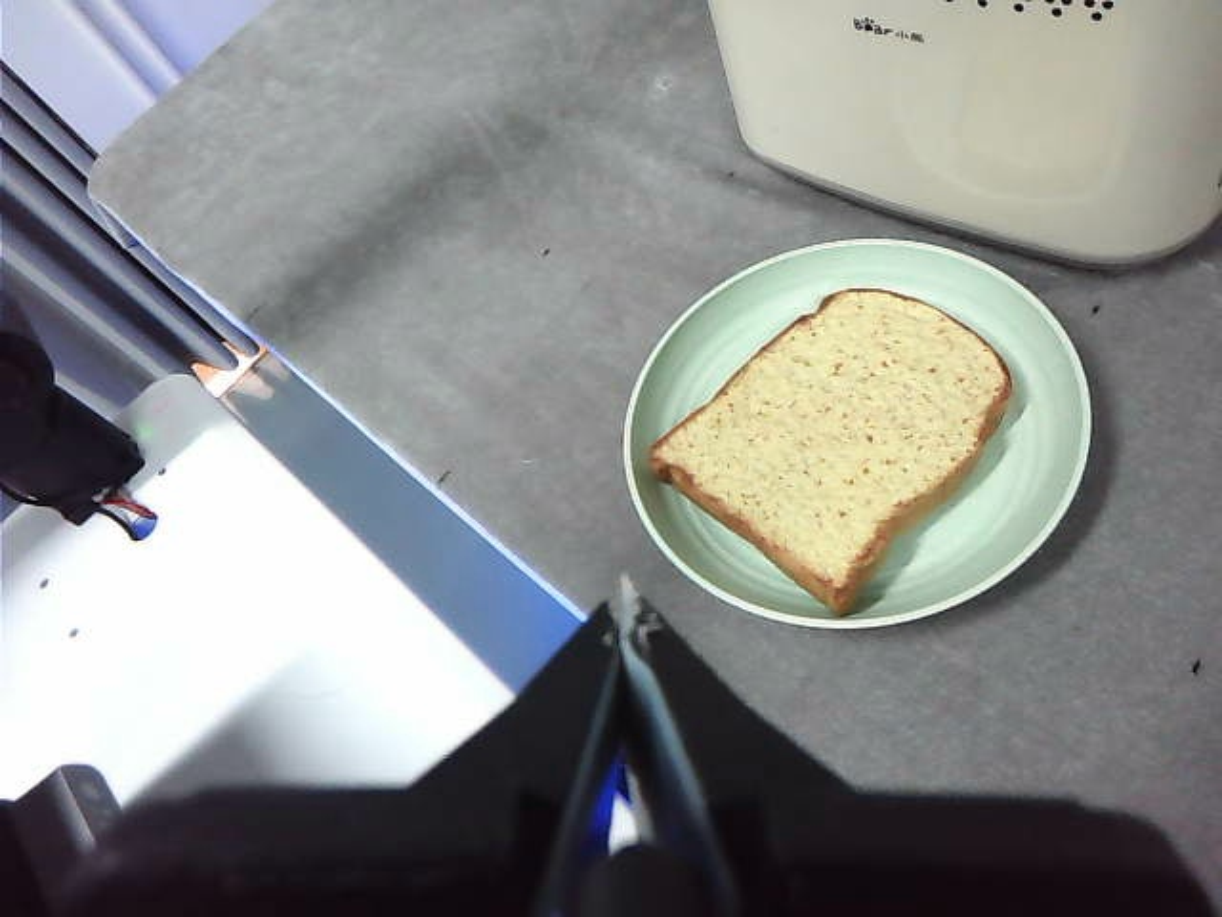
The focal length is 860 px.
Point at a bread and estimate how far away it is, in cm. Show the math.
Position in the image: (863, 411)
Opposite edges: (744, 535), (938, 312)
Size in pixels = √((938 - 744)² + (535 - 312)²) = 296 px
Real size ≈ 13.8 cm
Depth = focal length · real size / size in pixels = 860 · 13.8 / 296 = 40.1 cm
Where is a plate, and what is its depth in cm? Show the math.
Position in the image: (1016, 495)
Opposite edges: (625, 433), (1089, 433)
Size in pixels = 1089 - 625 = 464 px
Real size ≈ 19.2 cm
Depth = focal length · real size / size in pixels = 860 · 19.2 / 464 = 35.6 cm
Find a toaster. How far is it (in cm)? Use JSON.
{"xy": [1051, 128], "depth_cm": 33.5}
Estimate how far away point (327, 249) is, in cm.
58.2
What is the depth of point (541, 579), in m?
0.41
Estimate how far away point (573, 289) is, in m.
0.49
